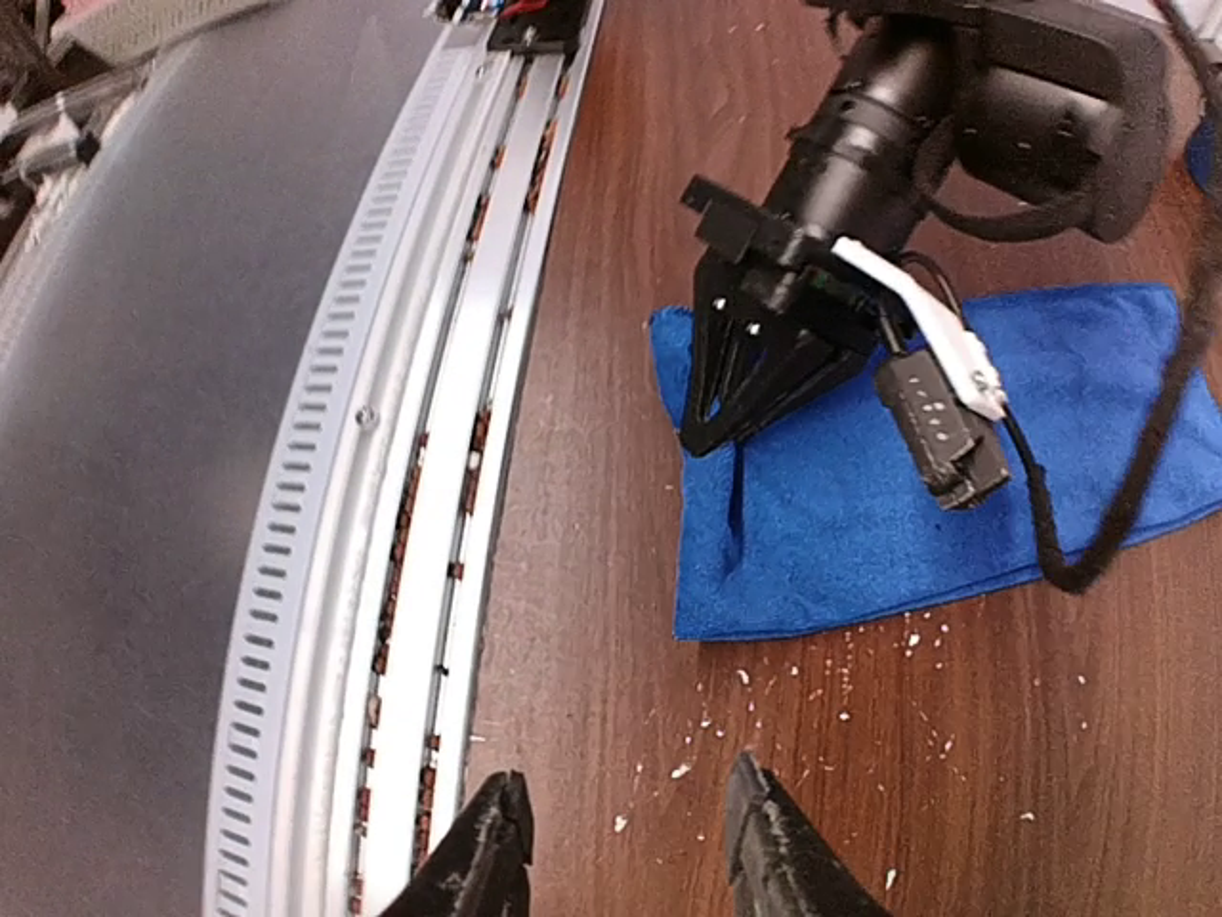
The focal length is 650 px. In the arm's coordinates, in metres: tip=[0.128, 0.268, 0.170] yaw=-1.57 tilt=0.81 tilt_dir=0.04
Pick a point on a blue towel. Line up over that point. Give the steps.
Blue towel: at (837, 543)
Spot straight below the gripper: (650, 749)
Gap right in the picture ≈ 0.080 m
Gap up in the picture ≈ 0.080 m
Picture right, in the arm's axes = (cos(yaw), sin(yaw)) = (cos(-1.57), sin(-1.57)) = (0.001, -1.000)
Picture up, in the arm's axes = (-sin(yaw), cos(yaw)) = (1.000, 0.001)
Move = gap right * picture right + gap up * picture up = 0.080 * (0.001, -1.000) + 0.080 * (1.000, 0.001) = (0.080, -0.080) m
New position = tip + move = (0.128, 0.268) + (0.080, -0.080) = (0.208, 0.188) m
Distance to move = sqrt(0.080^2 + (-0.080)^2) = 0.113 m
Already lined up (within 0.02 m)? 0.113 >= 0.02, so no
